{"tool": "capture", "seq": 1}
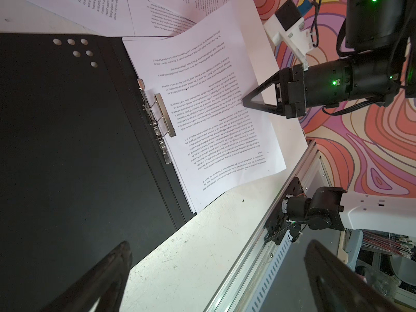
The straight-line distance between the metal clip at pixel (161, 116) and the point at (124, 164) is 96 mm.
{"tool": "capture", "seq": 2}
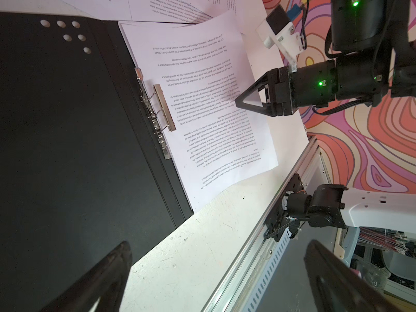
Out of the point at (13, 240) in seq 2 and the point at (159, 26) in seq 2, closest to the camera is the point at (13, 240) in seq 2.
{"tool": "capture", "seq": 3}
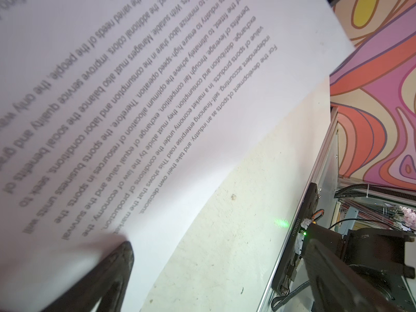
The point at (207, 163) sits 128 mm from the camera.
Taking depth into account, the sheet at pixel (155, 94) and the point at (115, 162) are 39 mm apart.
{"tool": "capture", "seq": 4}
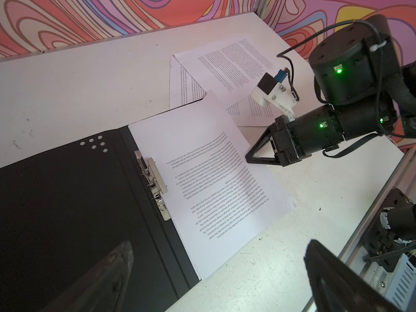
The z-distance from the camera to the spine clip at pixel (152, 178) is 337 mm.
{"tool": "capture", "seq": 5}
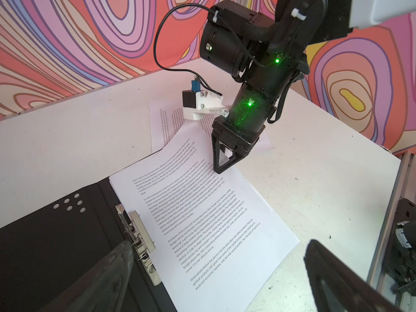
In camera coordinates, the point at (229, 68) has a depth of 251 mm.
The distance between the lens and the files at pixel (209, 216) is 327 mm.
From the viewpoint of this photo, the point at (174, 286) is 263 mm away.
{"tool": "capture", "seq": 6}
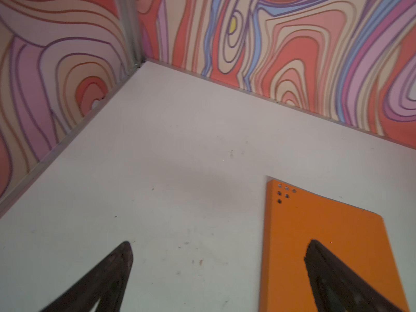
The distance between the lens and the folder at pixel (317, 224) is 315 mm.
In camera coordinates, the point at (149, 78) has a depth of 479 mm.
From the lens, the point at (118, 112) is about 404 mm away.
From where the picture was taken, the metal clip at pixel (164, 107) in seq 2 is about 274 mm away.
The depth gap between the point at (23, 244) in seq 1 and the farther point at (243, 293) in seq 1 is 170 mm.
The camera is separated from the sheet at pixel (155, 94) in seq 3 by 95 mm.
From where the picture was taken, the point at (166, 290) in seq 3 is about 125 mm away.
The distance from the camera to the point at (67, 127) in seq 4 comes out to 358 mm.
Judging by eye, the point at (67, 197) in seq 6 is 299 mm from the camera.
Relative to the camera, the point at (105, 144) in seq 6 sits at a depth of 356 mm.
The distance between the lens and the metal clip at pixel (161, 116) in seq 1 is 308 mm.
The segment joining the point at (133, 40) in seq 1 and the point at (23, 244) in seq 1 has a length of 295 mm.
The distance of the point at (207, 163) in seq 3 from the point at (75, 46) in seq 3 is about 89 mm.
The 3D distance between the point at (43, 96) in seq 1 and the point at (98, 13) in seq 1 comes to 146 mm.
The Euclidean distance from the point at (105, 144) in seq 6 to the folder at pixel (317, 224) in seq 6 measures 430 mm.
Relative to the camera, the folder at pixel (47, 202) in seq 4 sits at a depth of 294 mm.
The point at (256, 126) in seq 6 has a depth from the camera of 431 mm.
